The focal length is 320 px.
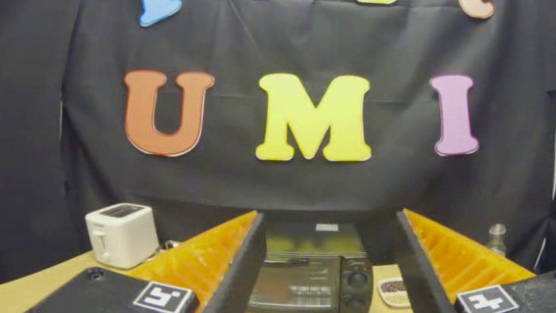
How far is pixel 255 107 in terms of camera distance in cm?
97.5

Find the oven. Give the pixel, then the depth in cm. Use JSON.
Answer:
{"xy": [309, 278], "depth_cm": 60.6}

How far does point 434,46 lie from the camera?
907mm

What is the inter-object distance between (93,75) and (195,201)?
0.624m

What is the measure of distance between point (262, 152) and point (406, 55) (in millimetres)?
594

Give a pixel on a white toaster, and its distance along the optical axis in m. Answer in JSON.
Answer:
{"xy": [122, 234], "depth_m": 0.710}

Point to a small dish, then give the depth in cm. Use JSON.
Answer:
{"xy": [394, 291], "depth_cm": 66.3}

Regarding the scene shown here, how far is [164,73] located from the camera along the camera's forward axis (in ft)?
3.232

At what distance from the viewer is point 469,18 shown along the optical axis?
87.9cm

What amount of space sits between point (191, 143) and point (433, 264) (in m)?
0.939

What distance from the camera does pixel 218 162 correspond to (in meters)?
0.972

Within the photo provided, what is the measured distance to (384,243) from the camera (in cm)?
93.1

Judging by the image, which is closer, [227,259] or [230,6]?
[227,259]

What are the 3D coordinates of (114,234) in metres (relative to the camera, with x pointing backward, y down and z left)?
(-0.698, 0.249, 0.420)

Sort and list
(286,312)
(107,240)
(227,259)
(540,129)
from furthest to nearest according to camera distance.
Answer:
1. (540,129)
2. (107,240)
3. (286,312)
4. (227,259)

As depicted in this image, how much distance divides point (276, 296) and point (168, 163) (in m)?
0.582

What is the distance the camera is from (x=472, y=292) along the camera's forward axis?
0.071m

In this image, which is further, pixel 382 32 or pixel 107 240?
pixel 382 32

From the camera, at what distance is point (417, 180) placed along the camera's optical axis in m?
0.915

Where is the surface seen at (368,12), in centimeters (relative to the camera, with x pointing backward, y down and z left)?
(-93.7, -55.9, -29.8)
